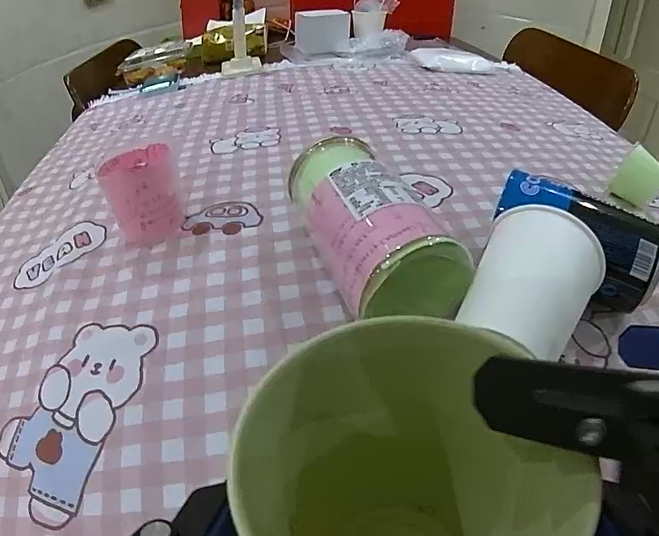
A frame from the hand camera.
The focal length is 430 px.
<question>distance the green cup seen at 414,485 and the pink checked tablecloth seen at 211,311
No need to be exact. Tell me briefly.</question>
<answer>170 millimetres or so.</answer>
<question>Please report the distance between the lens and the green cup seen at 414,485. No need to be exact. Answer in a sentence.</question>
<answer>It's roughly 138 millimetres from the lens.</answer>
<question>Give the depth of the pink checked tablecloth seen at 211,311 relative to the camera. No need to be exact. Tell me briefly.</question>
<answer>263 millimetres.</answer>
